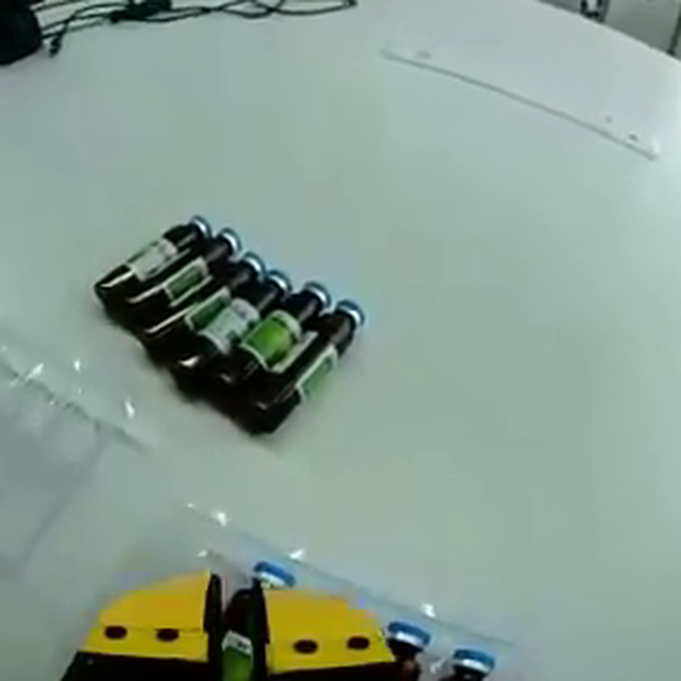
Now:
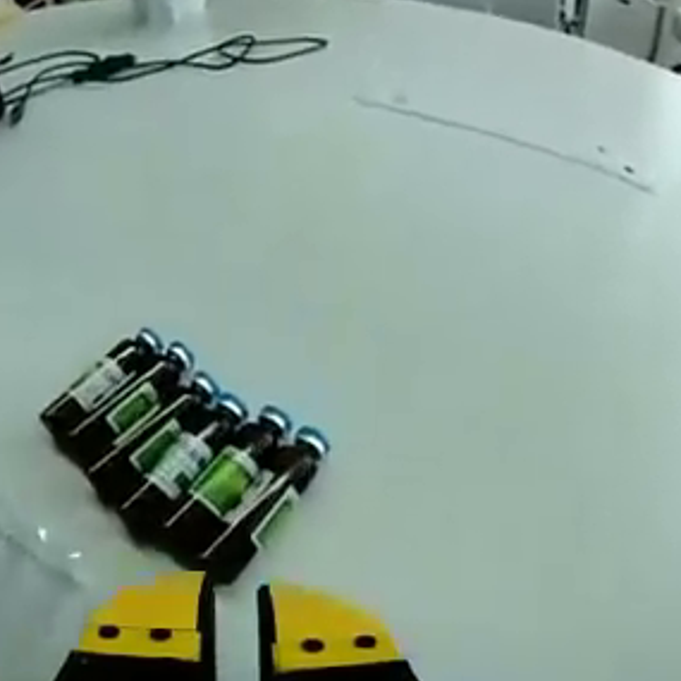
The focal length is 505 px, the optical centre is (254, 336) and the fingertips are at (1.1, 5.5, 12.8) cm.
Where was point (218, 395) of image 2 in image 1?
[265, 271]
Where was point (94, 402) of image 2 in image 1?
[149, 274]
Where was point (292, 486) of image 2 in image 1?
[332, 346]
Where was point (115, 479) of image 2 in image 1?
[168, 341]
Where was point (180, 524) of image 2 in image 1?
[230, 375]
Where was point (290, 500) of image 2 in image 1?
[330, 359]
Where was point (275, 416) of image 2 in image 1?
[317, 291]
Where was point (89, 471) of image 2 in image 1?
[143, 335]
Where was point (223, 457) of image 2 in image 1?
[270, 319]
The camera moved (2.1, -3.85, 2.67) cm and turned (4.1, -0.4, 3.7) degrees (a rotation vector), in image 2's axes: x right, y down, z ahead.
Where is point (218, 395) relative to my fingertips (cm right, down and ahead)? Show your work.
In image 1: (265, 271)
Lens distortion: small
With the camera's turn undone = (265, 271) rotated by (-4.1, 0.4, -3.7) degrees = (265, 307)
Shift in y = 307 - 395 = -88 px
Pixels from centre = 307 - 336 = -29 px
Depth = (focal length × move down - pixels from centre × move ahead) / shift = (505 × (-3.85) - (-29) × 2.67) / (-88) = (-1944.25 - (-77.43)) / (-88) = -1866.82 / (-88) = 21.2 cm
Right of the camera = (x - centre x) × depth / focal length = (218 - 254) × 21.2 / 505 = -1.5 cm
Down from the camera = (y - centre y) × depth / focal length = (395 - 336) × 21.2 / 505 = 2.5 cm
Offset = (right, down, depth) - fingertips = (-1.5, 2.5, 21.2) - (1.1, 5.5, 12.8) = (-2.6, -3.0, 8.4) cm
Between the fingers? no
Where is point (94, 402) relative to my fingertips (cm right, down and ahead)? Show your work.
In image 1: (149, 274)
Lens distortion: small
With the camera's turn undone = (149, 274) rotated by (-4.1, 0.4, -3.7) degrees = (151, 317)
Shift in y = 317 - 402 = -85 px
Pixels from centre = 317 - 336 = -19 px
Depth = (focal length × move down - pixels from centre × move ahead) / shift = (505 × (-3.85) - (-19) × 2.67) / (-85) = (-1944.25 - (-50.73)) / (-85) = -1893.52 / (-85) = 22.3 cm
Right of the camera ≈ -7.4 cm
Down from the camera ≈ 3.0 cm
Offset = (right, down, depth) - fingertips = (-7.4, 3.0, 22.3) - (1.1, 5.5, 12.8) = (-8.5, -2.5, 9.5) cm
Between the fingers? no
